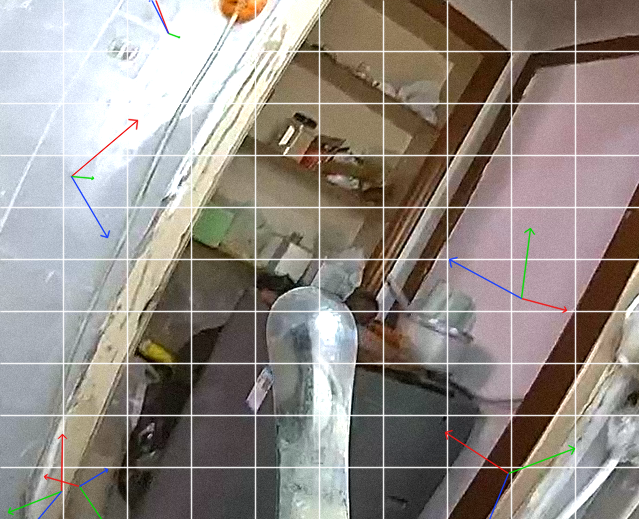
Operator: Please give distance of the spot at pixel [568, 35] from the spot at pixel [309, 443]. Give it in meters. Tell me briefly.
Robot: Roughly 2.08 m.
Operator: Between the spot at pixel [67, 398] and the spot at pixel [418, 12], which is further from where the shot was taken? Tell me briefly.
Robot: Probably the spot at pixel [418, 12].
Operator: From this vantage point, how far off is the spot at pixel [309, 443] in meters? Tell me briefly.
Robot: I'd estimate 0.12 m.
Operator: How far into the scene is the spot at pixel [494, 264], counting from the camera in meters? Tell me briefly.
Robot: Roughly 1.59 m from the viewpoint.
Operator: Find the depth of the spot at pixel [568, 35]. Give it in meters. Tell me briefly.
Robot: Approximately 1.80 m.
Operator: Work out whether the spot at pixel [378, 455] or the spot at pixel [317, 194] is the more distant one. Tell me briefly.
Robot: It would be the spot at pixel [317, 194].
